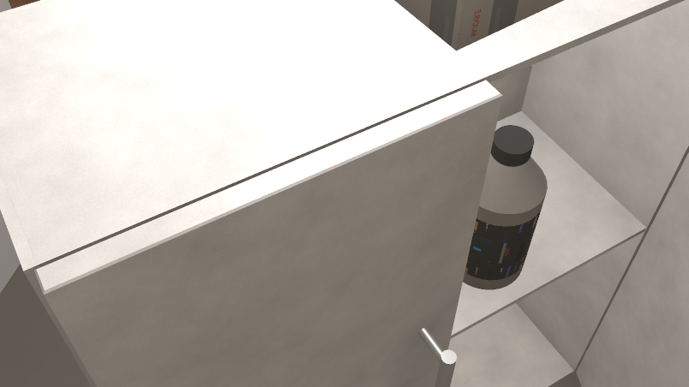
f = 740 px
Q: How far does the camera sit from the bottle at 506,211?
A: From where the picture was taken, the bottle at 506,211 is about 21.9 in away.
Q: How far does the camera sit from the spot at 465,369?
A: From where the picture was taken, the spot at 465,369 is about 35.4 in away.
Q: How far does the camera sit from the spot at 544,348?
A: From where the picture was taken, the spot at 544,348 is about 36.1 in away.
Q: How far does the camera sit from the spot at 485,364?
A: From where the picture was taken, the spot at 485,364 is about 35.6 in away.
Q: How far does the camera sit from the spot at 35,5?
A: From where the picture was taken, the spot at 35,5 is about 16.8 in away.
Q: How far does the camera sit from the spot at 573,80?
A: From where the picture was taken, the spot at 573,80 is about 27.1 in away.
